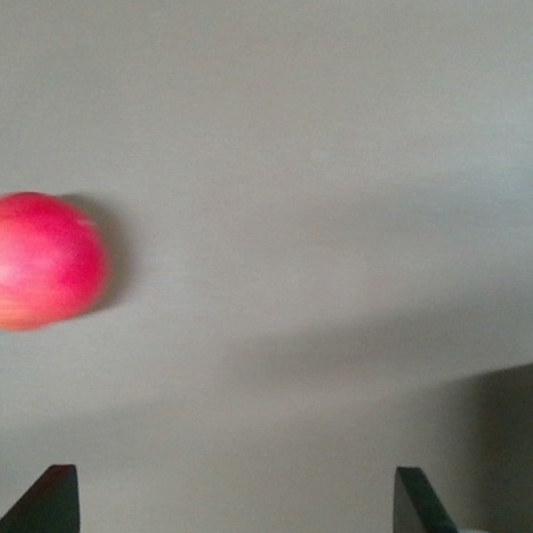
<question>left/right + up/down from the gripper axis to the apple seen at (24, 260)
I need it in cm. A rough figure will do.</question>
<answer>Left: 11 cm, up: 7 cm</answer>
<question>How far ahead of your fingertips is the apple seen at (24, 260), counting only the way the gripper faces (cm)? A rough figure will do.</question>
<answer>10 cm</answer>
